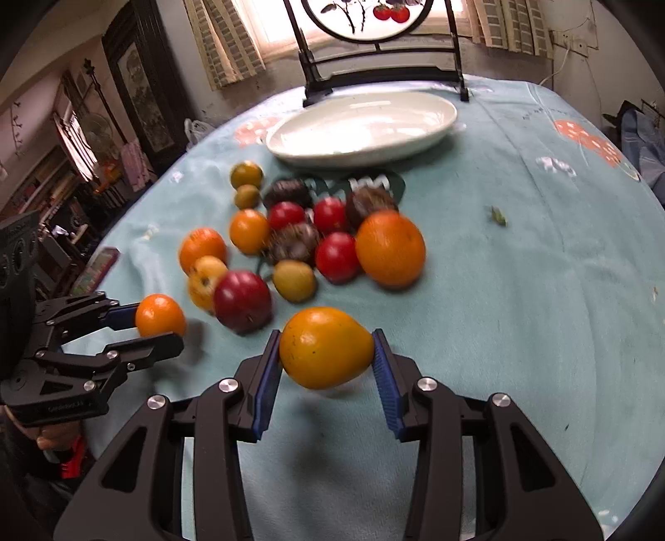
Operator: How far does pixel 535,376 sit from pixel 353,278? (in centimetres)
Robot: 13.0
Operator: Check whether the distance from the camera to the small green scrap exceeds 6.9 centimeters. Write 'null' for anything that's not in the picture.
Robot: yes
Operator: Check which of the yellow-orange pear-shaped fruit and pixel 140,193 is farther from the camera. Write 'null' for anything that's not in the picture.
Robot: pixel 140,193
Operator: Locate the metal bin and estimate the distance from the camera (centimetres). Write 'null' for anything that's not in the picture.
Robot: null
